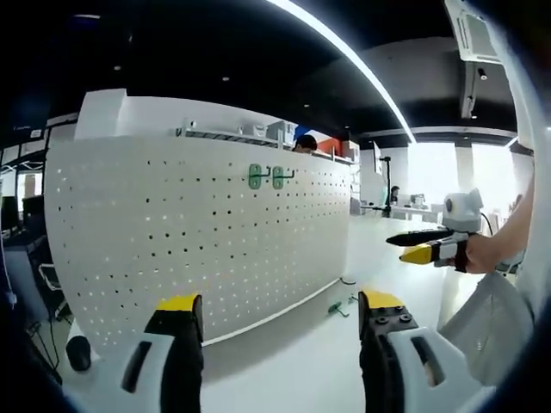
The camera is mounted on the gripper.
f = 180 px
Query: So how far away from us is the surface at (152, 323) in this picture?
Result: The depth is 5.8 cm.
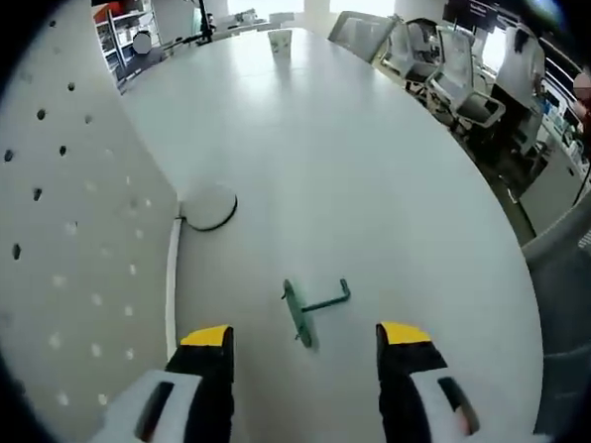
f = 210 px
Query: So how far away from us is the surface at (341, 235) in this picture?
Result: The depth is 15.8 cm.
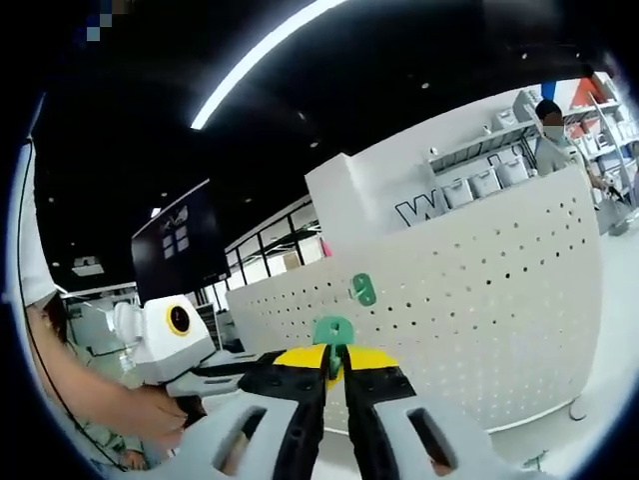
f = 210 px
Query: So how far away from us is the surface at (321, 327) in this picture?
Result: The depth is 12.1 cm.
